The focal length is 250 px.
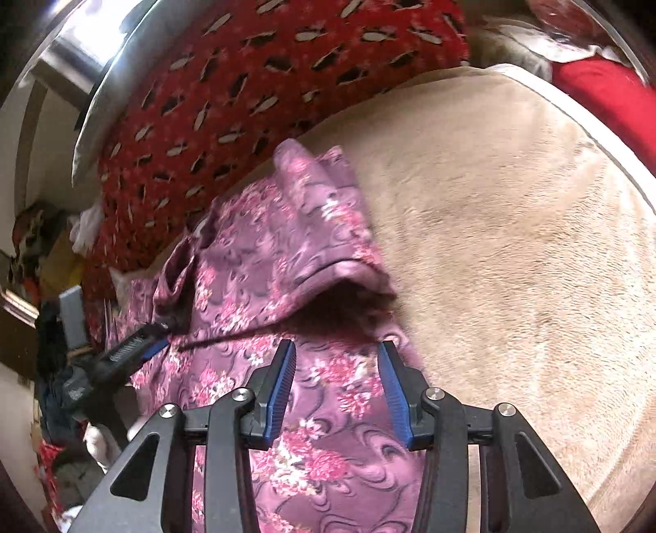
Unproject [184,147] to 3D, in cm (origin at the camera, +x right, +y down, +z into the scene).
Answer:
(-26.3, -23.7, 35.9)

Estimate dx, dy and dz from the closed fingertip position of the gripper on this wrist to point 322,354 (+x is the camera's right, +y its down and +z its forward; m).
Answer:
(-0.006, 0.015, 0.038)

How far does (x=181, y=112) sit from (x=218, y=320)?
35.7 cm

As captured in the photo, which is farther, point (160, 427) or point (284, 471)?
point (284, 471)

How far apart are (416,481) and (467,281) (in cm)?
12.1

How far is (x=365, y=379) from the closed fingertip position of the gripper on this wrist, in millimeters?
35

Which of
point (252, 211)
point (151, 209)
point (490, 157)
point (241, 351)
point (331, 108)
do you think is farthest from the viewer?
point (151, 209)

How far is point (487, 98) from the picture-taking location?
0.168 m

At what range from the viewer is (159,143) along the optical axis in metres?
0.337

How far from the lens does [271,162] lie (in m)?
0.347

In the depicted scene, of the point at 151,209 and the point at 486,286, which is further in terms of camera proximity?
the point at 151,209

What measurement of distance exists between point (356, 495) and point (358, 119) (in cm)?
37.0

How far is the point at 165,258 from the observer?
16.83 inches

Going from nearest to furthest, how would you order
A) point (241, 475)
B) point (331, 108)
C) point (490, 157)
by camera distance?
1. point (241, 475)
2. point (490, 157)
3. point (331, 108)

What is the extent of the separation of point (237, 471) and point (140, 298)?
0.471 meters

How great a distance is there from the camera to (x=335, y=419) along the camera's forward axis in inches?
5.57

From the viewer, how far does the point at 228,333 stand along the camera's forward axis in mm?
216

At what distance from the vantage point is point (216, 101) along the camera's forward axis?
303 millimetres

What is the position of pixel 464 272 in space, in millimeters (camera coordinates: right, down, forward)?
(82, -4, 138)

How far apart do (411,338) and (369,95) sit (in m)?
0.377

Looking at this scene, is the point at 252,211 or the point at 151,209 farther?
the point at 151,209

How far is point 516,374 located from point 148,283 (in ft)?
1.747

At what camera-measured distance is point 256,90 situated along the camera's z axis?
30.1 centimetres

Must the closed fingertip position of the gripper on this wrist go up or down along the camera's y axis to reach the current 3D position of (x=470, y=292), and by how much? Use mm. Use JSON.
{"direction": "up", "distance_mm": 29}

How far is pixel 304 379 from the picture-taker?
16.6 cm

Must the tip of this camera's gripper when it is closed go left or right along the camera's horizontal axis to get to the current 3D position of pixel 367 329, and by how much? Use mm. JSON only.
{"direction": "right", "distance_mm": 23}

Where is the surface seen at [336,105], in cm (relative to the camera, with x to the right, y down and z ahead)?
(1.2, -27.8, 33.9)
